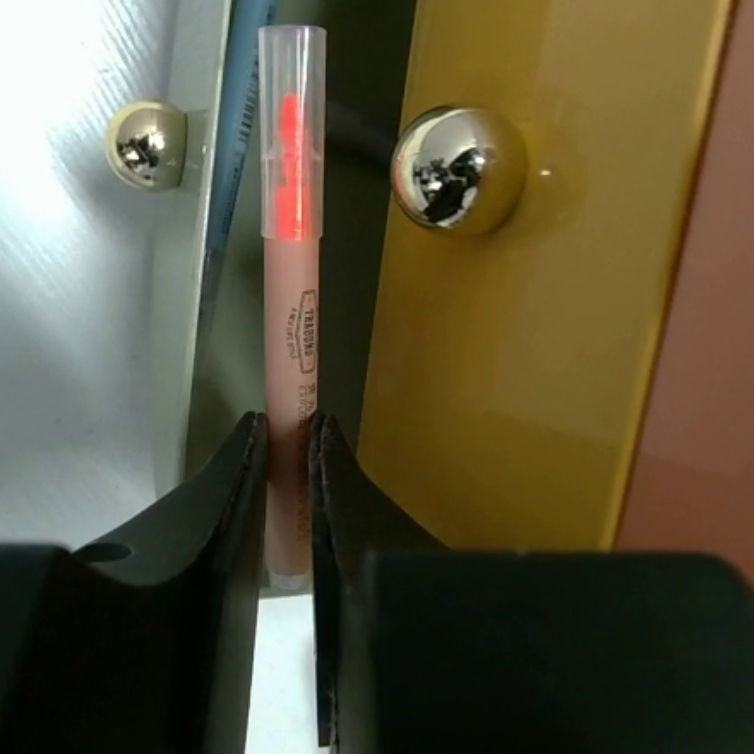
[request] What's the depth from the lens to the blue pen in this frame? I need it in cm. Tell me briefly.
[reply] Depth: 14.7cm.
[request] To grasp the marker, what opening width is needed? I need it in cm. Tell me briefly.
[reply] Maybe 1.2cm.
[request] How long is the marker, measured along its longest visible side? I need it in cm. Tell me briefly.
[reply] Roughly 12.7cm.
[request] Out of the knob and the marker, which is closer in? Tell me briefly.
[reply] The knob is the nearer one.
